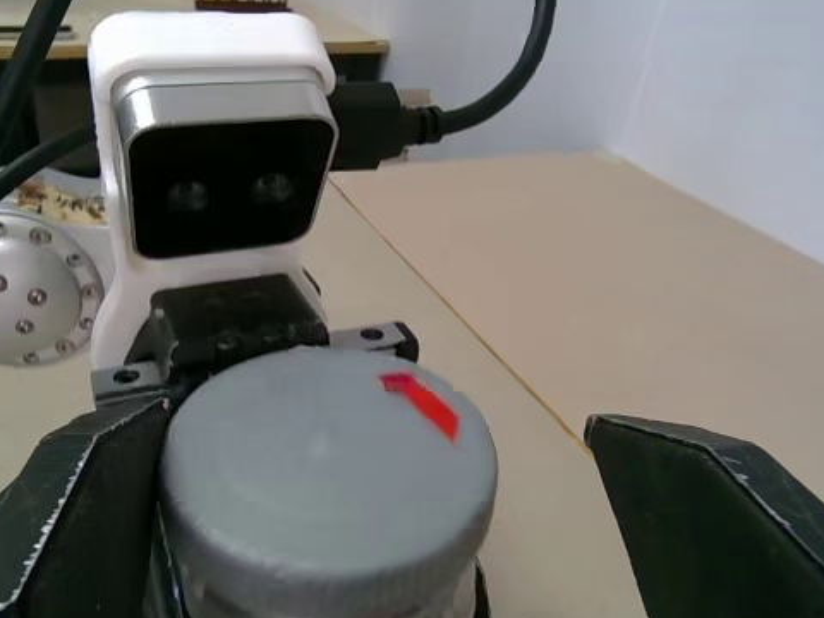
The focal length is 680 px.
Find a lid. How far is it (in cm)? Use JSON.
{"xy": [330, 450], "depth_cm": 9.5}
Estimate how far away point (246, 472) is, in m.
0.091
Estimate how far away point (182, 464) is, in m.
0.093
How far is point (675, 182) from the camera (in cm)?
78.3
